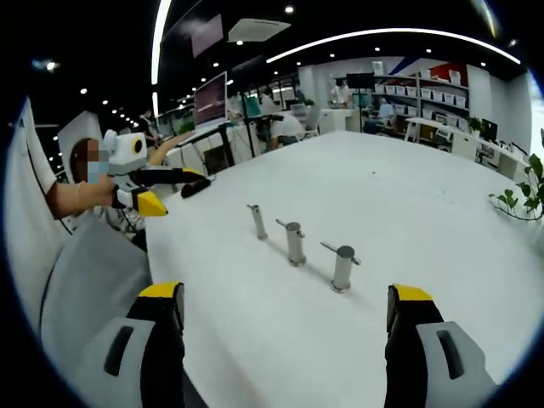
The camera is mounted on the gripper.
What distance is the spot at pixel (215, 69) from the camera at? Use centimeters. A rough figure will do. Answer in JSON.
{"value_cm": 367}
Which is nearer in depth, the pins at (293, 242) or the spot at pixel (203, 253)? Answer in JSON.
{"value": "pins at (293, 242)"}
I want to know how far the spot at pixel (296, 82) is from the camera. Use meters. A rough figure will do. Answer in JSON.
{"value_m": 5.22}
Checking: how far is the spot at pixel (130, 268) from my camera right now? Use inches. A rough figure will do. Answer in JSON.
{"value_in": 9}
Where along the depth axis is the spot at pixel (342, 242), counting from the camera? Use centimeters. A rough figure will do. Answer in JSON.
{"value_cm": 27}
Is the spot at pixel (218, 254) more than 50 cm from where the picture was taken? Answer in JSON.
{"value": false}
